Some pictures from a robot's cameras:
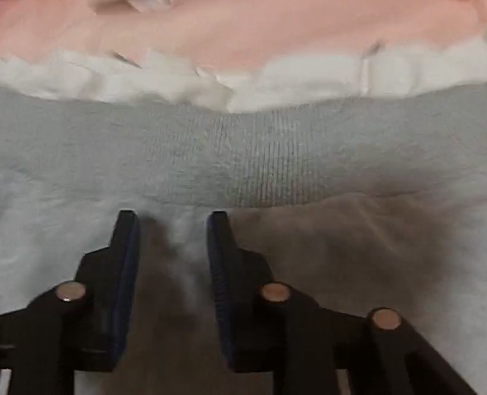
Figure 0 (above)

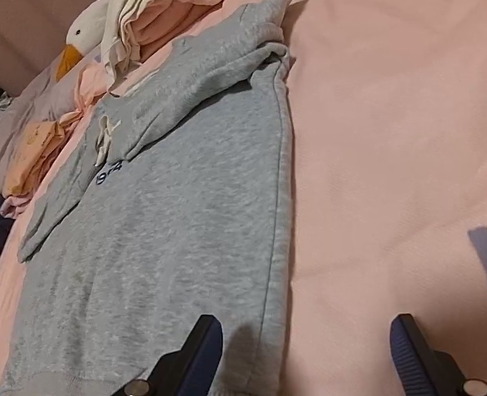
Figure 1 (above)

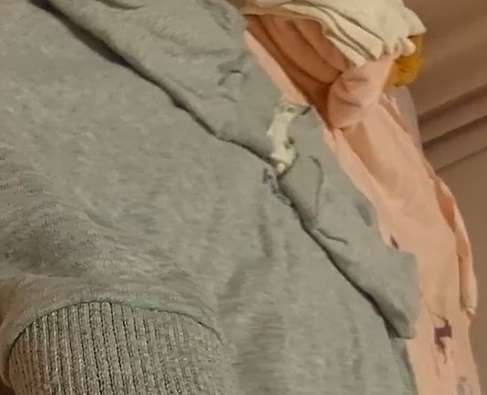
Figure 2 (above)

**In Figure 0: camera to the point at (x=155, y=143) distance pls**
approximately 0.149m

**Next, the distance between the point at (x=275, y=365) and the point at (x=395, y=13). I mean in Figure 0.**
approximately 0.187m

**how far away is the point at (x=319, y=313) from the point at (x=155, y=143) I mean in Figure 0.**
approximately 0.102m

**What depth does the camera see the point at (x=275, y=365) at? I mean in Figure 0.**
approximately 0.077m

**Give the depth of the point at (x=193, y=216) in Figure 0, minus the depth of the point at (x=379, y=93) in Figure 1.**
-0.031m

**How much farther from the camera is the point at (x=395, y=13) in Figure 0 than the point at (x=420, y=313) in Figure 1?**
0.074m

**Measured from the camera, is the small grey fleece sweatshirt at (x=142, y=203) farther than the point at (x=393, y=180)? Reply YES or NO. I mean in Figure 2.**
NO

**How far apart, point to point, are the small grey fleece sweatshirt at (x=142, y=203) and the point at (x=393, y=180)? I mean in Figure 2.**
approximately 0.633m

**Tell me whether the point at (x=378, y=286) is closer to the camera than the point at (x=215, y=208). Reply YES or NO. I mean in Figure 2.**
NO

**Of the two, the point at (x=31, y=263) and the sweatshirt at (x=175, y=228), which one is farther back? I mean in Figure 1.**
the point at (x=31, y=263)

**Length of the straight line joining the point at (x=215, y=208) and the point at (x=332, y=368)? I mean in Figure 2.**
approximately 0.110m

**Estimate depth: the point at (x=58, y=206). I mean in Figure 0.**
approximately 0.148m

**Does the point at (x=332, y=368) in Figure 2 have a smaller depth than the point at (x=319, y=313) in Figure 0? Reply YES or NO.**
NO

